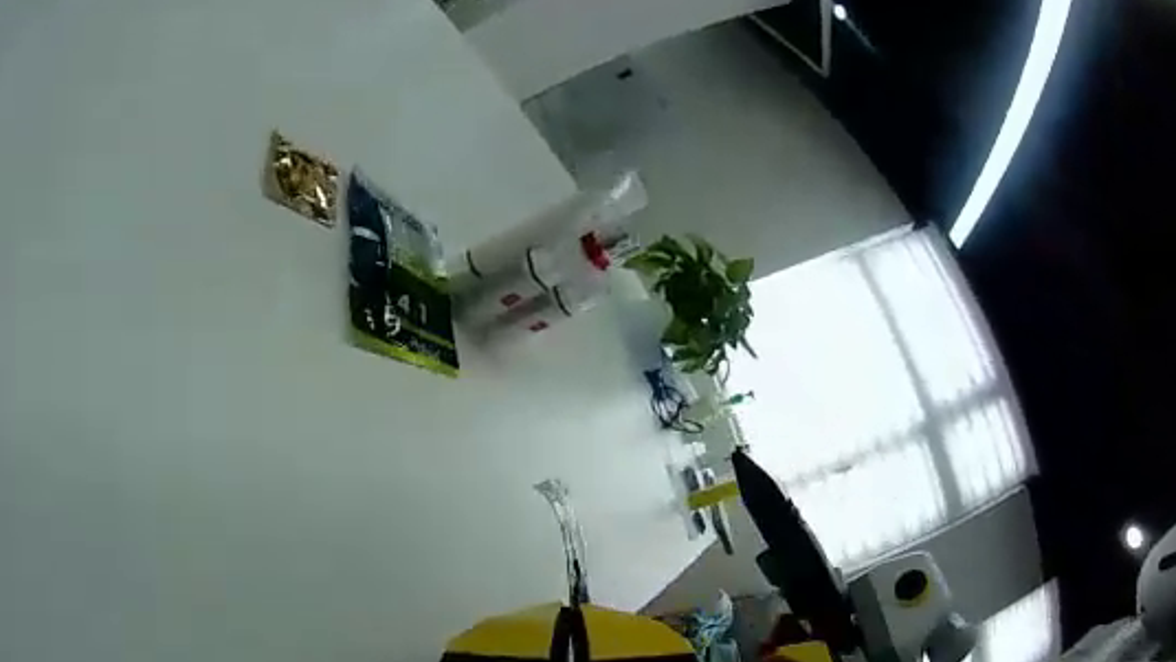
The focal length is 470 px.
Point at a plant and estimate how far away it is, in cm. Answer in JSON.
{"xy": [704, 298], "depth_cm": 111.5}
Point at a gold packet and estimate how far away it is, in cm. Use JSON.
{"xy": [304, 181], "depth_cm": 24.8}
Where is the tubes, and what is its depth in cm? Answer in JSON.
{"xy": [544, 256], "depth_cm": 35.8}
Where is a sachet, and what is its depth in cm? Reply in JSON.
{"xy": [394, 273], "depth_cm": 31.3}
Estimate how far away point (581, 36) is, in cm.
219.9
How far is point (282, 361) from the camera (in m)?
0.201
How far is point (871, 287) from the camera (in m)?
2.260
